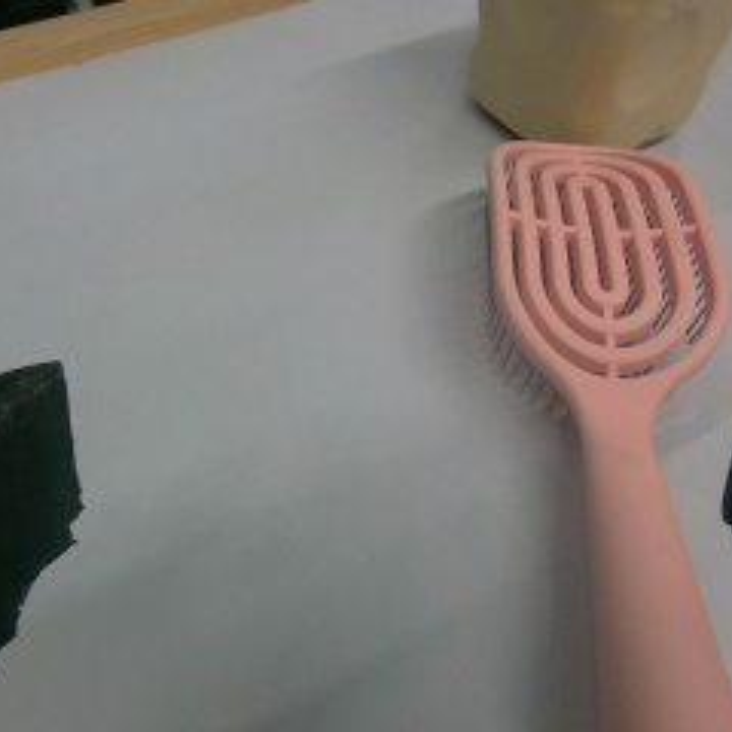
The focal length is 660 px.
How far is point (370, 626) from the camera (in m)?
0.179
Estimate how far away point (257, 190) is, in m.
0.284
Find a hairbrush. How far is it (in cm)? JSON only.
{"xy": [608, 306], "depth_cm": 20.4}
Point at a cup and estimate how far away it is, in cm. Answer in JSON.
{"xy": [593, 59], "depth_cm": 24.3}
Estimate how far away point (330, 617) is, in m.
0.180
